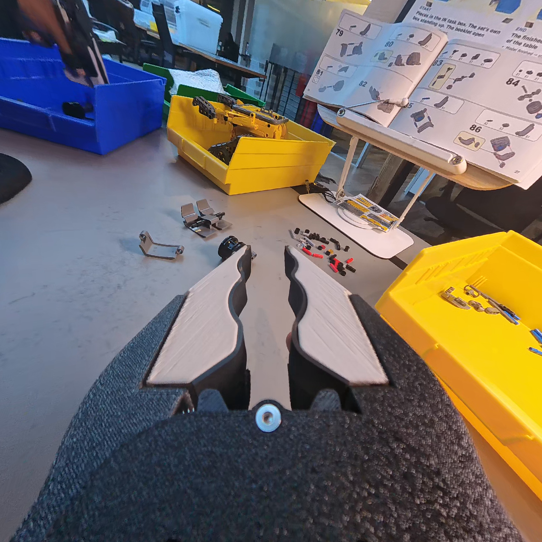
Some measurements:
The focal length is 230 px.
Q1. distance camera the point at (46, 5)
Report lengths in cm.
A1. 34.7 cm

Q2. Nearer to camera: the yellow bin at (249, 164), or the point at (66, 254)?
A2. the point at (66, 254)

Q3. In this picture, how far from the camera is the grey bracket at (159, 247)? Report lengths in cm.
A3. 27.1 cm

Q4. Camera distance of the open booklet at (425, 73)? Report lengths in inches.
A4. 13.0 in

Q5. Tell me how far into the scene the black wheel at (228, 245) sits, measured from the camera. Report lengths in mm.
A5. 266 mm

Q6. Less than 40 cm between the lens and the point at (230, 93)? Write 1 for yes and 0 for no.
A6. 0

